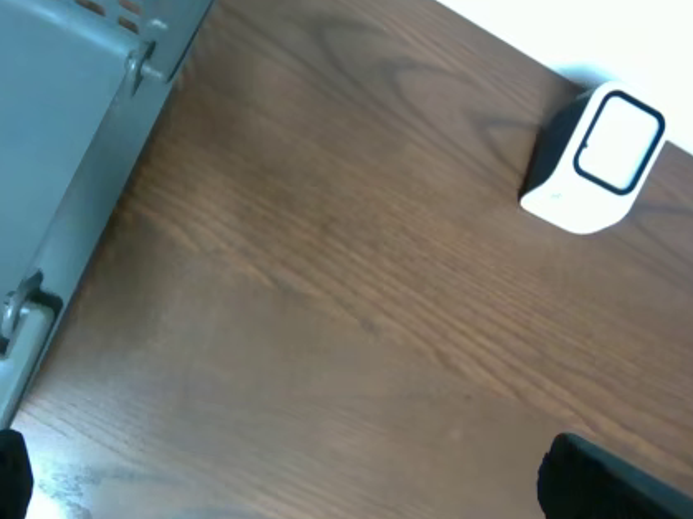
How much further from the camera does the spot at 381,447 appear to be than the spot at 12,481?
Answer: Roughly 16.3 inches.
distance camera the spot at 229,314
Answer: It's about 18.6 inches away.
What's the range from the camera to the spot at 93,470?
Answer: It's roughly 16.3 inches from the lens.
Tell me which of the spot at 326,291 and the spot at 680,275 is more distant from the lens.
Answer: That would be the spot at 680,275.
